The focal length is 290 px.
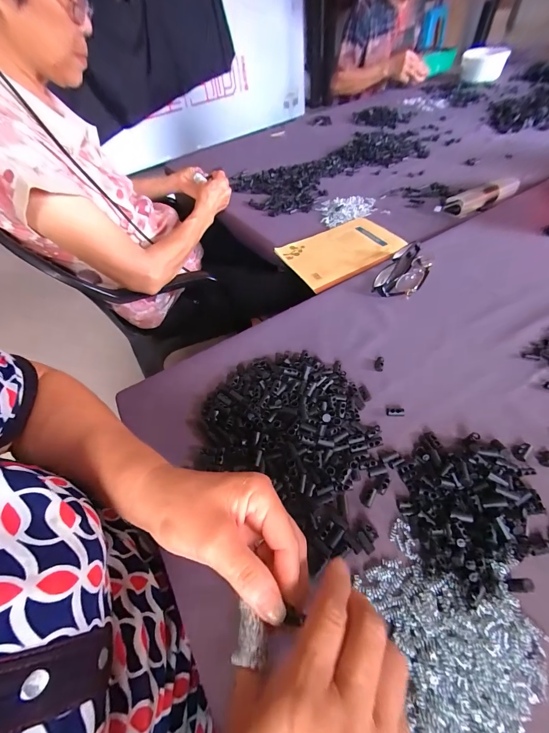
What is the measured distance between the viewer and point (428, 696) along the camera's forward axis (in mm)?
200

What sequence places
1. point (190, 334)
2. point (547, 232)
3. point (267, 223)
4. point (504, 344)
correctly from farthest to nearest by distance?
point (190, 334), point (267, 223), point (547, 232), point (504, 344)

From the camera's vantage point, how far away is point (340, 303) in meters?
0.445

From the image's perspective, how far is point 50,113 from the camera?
48.2 centimetres

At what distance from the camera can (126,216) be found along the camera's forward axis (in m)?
0.584

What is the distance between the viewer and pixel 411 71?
1287 mm

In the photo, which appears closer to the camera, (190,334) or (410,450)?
(410,450)

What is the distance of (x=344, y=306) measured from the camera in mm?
442

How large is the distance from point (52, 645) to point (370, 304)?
1.500 ft

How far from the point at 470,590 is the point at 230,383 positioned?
0.957ft

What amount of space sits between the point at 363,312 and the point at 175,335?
0.515 meters

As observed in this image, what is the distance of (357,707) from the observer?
0.434ft

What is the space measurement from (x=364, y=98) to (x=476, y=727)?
1.797m

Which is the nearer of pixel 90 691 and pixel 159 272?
pixel 90 691

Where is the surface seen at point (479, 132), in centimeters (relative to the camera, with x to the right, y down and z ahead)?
(63.8, -72.6, 91.5)

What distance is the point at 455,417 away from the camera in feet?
1.085

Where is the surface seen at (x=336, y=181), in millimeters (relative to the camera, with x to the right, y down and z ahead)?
(172, -509, 810)

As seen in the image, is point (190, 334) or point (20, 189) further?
point (190, 334)

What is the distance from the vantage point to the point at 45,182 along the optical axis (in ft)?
1.397

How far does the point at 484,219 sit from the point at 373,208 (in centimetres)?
22.0

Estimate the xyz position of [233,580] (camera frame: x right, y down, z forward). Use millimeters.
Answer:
(-24, 125, 172)

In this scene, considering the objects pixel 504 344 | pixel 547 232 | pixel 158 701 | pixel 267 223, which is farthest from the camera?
pixel 267 223

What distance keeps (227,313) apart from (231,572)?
0.605 metres
